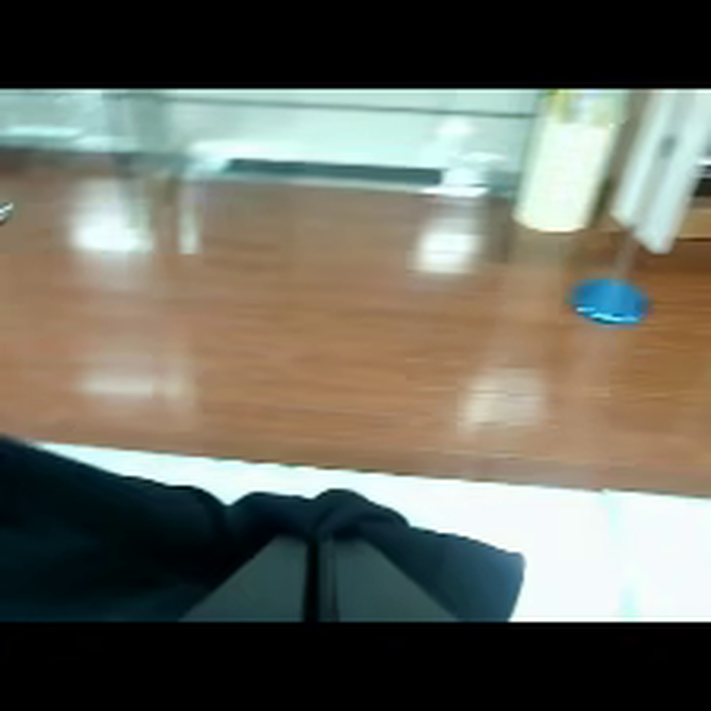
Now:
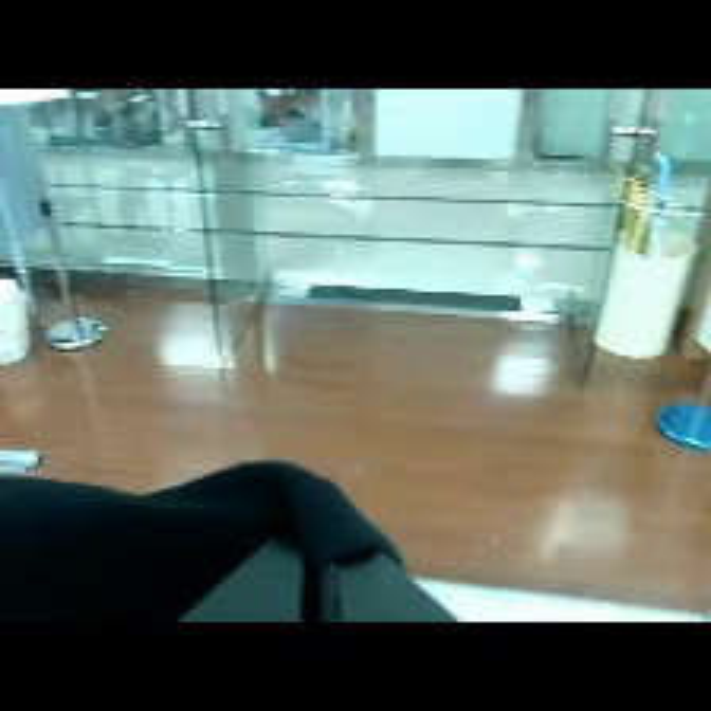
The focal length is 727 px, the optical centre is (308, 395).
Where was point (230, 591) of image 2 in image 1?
on the gripper
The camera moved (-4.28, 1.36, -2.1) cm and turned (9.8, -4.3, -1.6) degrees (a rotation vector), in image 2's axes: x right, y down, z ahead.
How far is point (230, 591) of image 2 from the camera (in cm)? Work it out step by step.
Same point in image 1: it moves with the camera, so can't triangulate
Estimated depth: about 14.2 cm
